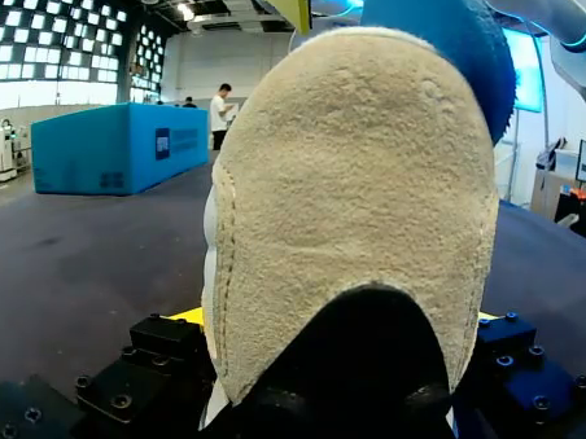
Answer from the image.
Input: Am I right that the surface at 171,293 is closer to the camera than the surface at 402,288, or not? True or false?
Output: False.
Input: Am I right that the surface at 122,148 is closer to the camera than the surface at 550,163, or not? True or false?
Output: True.
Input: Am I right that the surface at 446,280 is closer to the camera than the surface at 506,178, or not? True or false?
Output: True.
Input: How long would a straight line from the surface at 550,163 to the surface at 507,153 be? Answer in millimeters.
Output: 596
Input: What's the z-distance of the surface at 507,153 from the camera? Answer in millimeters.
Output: 2383
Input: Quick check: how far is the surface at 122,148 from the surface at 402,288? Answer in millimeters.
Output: 422
